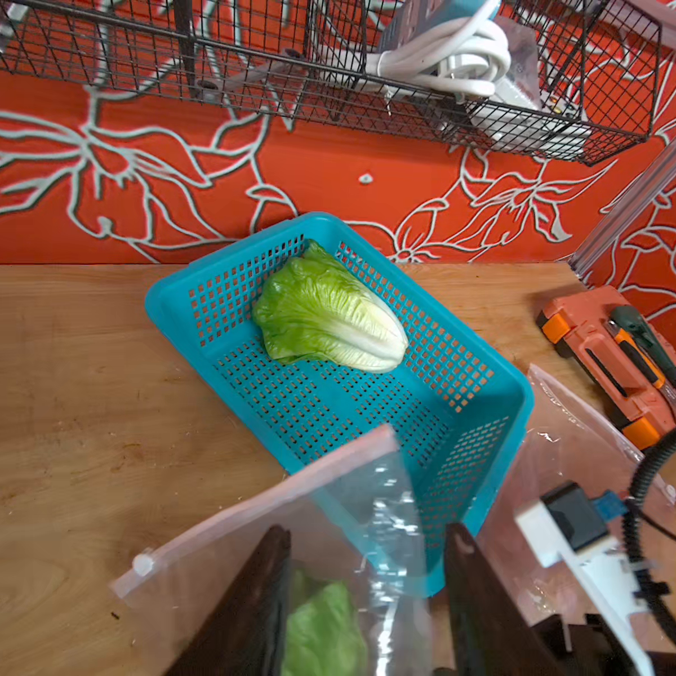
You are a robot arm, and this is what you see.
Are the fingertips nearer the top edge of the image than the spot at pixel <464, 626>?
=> yes
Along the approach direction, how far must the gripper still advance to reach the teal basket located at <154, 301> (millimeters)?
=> 255 millimeters
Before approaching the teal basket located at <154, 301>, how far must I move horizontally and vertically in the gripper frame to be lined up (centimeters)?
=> left 19.1 centimeters, down 4.8 centimeters
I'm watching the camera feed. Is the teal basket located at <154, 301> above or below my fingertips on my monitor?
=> above
